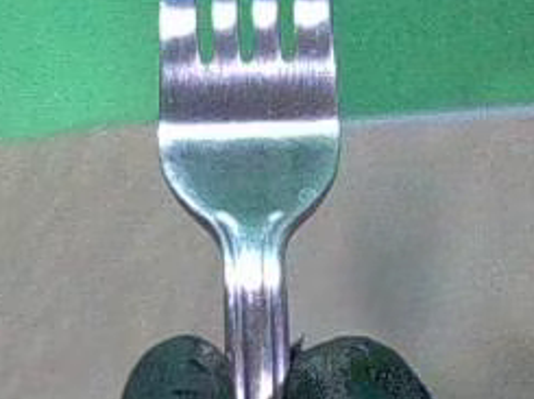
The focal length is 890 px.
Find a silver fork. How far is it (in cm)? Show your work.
Location: (249, 125)
Edge pixels: (162, 163), (336, 163)
Size in the image = 336 - 162 = 174 px
True size ≈ 2.2 cm
Depth = focal length × true size / size in the image = 890 × 2.2 / 174 = 11.3 cm
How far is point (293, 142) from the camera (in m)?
0.114
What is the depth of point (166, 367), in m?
0.093
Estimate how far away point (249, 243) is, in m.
0.107
